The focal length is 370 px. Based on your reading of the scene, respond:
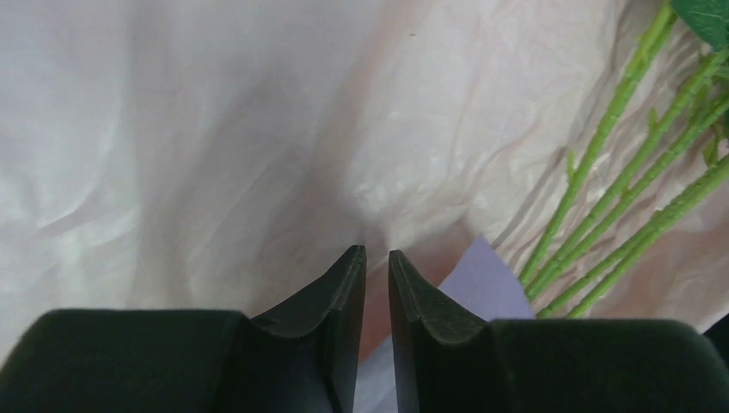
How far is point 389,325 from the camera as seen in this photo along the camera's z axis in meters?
0.164

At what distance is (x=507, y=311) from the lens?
7.05 inches

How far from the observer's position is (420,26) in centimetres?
13.3

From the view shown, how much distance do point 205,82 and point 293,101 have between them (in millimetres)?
27

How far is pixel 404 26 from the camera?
0.428 feet

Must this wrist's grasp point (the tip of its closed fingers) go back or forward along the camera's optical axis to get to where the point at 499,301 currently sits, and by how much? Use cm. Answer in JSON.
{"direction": "forward", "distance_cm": 2.7}

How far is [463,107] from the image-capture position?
0.149m

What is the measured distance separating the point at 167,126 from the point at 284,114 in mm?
35

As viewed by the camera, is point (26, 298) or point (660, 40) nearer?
point (26, 298)

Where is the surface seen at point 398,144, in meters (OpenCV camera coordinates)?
(0.010, -0.025, 0.141)

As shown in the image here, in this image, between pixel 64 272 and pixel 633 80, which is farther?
pixel 633 80

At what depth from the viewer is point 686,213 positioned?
21.8 centimetres

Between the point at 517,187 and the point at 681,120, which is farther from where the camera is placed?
the point at 681,120

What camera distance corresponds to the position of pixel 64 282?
11.2 cm

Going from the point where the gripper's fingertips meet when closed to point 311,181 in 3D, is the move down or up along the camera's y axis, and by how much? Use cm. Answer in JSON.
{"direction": "up", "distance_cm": 2.8}

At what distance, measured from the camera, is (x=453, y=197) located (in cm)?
15.9

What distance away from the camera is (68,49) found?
0.096 m

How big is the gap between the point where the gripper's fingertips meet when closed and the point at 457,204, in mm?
45

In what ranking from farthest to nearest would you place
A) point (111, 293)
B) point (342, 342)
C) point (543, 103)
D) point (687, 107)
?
point (687, 107), point (543, 103), point (111, 293), point (342, 342)

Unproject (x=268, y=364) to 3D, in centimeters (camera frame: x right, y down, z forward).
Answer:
(-1.3, 1.9, 4.6)

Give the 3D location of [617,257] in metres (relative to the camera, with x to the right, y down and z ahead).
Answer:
(0.141, 0.027, 0.211)

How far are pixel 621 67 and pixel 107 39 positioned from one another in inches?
8.32

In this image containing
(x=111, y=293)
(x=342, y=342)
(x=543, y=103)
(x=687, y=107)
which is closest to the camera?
(x=342, y=342)

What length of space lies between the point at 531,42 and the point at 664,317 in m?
0.177

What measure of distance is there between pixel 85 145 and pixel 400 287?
9.7 cm

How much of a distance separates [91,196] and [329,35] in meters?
0.088

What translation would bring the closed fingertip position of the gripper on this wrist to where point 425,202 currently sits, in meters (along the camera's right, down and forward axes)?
(0.023, -0.022, 0.005)
